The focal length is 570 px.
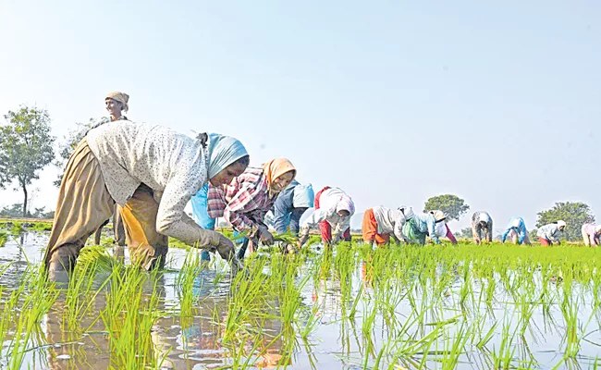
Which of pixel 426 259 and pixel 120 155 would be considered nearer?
pixel 120 155

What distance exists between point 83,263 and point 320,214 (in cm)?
314

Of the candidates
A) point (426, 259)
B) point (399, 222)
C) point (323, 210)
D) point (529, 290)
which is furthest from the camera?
point (399, 222)

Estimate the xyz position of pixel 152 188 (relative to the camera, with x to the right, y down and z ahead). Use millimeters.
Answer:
(-929, 20, 3568)

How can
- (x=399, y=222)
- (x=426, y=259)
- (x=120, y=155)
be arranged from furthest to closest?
1. (x=399, y=222)
2. (x=426, y=259)
3. (x=120, y=155)

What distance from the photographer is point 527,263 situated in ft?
15.6

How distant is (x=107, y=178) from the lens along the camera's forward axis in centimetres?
334

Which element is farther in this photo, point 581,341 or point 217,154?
point 217,154

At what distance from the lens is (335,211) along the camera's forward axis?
21.8ft

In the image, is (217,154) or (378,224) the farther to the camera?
(378,224)

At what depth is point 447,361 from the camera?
1.47 metres

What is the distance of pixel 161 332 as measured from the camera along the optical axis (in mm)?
1935

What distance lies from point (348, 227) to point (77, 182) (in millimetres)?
4360

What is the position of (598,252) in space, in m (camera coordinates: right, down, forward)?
(4.14, 0.94, 7.92)

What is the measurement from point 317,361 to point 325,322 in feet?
1.91

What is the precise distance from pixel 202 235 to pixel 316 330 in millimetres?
1358

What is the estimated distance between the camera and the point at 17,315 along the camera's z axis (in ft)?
7.14

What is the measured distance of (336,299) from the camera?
2.95 meters

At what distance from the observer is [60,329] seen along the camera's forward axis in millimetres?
1934

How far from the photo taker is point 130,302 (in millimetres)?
2396

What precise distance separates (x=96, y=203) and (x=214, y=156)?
739 millimetres

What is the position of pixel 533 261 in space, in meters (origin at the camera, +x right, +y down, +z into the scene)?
(2.26, 0.74, 5.52)

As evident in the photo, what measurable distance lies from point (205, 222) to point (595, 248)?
796 centimetres
